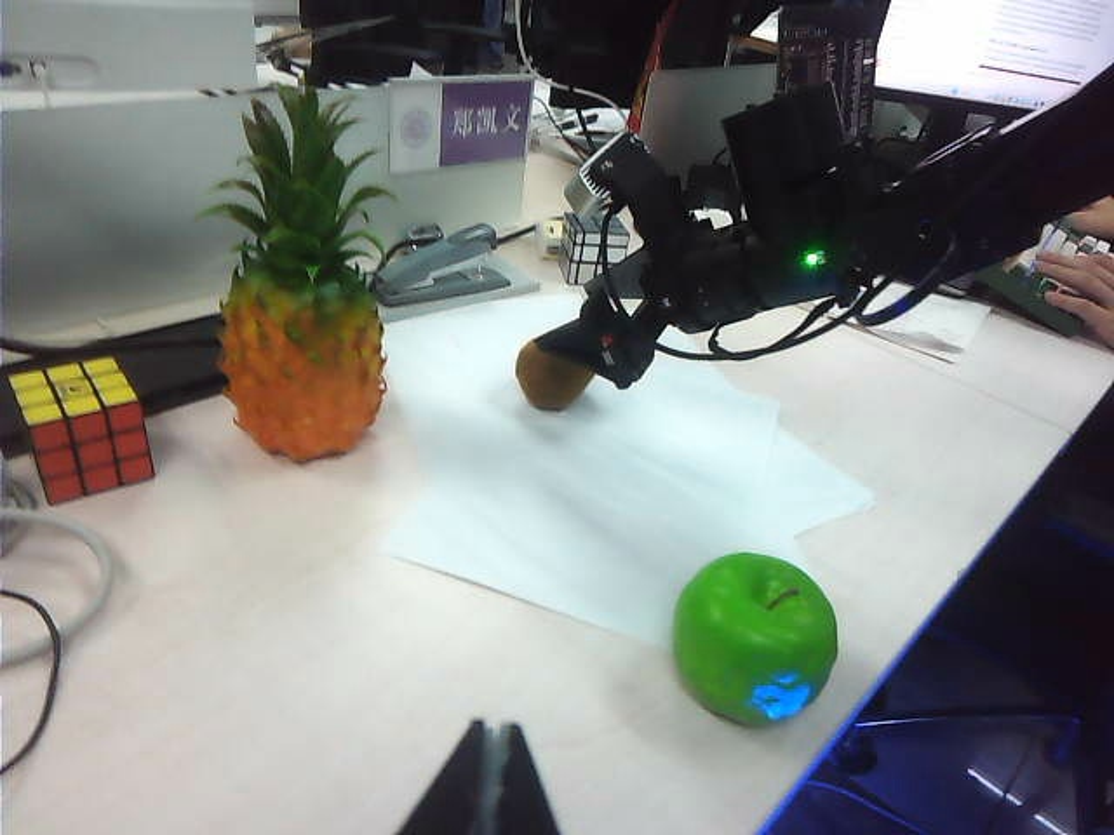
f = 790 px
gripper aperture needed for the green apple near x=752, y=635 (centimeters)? about 7.8 centimeters
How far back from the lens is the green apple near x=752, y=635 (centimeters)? about 36.3 centimeters
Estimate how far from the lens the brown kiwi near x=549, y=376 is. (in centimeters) about 58.4 centimeters
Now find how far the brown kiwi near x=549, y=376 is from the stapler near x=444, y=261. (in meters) about 0.211 meters
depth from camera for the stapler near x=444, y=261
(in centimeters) about 73.0 centimeters
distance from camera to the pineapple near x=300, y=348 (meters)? about 0.468 meters
